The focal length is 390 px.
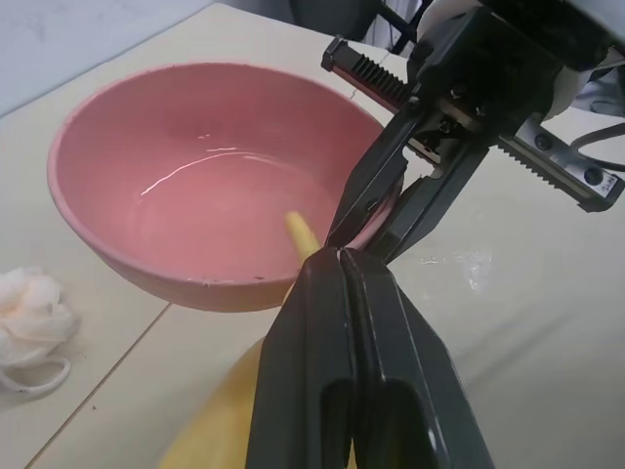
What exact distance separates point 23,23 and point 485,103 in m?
0.576

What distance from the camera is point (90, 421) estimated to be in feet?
0.913

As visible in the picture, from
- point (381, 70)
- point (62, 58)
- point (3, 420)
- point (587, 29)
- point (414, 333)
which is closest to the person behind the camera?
point (414, 333)

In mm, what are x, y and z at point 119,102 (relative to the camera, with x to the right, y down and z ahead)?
(-85, -59, 167)

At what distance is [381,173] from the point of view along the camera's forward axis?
129 mm

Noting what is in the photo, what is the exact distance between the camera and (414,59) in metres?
0.151

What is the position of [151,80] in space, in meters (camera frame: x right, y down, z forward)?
(-0.074, -0.072, 0.176)

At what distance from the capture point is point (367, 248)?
0.130 m

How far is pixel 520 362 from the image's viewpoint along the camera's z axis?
1.067ft

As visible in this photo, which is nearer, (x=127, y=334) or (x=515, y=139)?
(x=515, y=139)

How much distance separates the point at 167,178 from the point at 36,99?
49.8 cm

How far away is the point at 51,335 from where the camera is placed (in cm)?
30.3

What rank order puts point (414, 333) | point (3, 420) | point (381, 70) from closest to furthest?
point (414, 333) < point (381, 70) < point (3, 420)

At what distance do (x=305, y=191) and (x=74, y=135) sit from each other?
107 millimetres

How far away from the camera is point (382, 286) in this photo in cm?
7.1

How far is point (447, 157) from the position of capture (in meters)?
0.135

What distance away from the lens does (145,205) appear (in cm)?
18.4

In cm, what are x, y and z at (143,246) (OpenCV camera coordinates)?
(-7.5, 0.5, 17.0)

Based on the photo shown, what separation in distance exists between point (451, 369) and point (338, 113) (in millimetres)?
159

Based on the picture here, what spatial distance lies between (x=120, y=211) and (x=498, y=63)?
6.33 inches

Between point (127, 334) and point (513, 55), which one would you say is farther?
point (127, 334)

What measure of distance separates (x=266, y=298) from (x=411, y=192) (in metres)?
0.060
